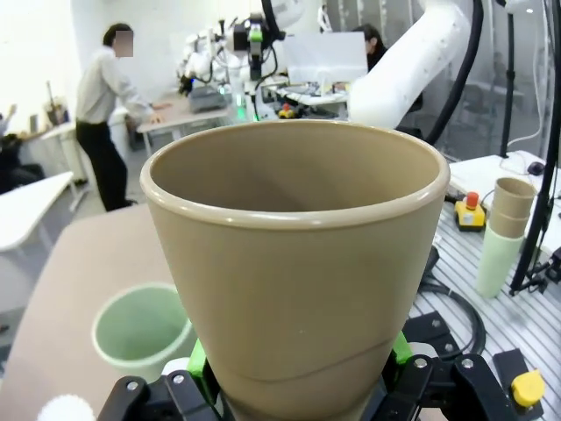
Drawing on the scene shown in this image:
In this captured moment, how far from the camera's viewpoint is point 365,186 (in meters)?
0.110

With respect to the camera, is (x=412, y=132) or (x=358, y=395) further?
(x=412, y=132)

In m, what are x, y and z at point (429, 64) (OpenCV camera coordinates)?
(0.295, -0.298, 0.535)

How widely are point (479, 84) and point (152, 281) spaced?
3.258 m

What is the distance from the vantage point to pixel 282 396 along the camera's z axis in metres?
0.081

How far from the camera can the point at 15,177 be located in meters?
2.626

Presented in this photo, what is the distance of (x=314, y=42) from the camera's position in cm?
190.1

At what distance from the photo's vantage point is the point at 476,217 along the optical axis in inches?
29.57

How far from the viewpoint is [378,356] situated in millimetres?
81

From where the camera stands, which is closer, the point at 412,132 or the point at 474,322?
the point at 474,322

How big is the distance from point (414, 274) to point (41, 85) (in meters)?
4.384

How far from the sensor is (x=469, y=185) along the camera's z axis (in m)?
0.859

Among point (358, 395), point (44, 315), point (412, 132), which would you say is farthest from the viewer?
point (412, 132)

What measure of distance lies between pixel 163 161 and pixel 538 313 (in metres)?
0.745

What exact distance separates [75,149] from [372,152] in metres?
3.820

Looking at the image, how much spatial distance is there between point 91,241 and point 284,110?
5.338 feet

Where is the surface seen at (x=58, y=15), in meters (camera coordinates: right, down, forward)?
(-2.347, -2.119, 2.279)

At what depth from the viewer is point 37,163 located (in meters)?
3.041

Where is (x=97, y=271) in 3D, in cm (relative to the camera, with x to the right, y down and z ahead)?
(-35.6, 10.9, 54.8)

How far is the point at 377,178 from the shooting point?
0.105 m

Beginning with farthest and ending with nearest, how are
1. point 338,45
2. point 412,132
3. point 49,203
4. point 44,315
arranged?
point 412,132 → point 338,45 → point 49,203 → point 44,315

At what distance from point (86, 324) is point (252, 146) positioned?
1.575ft
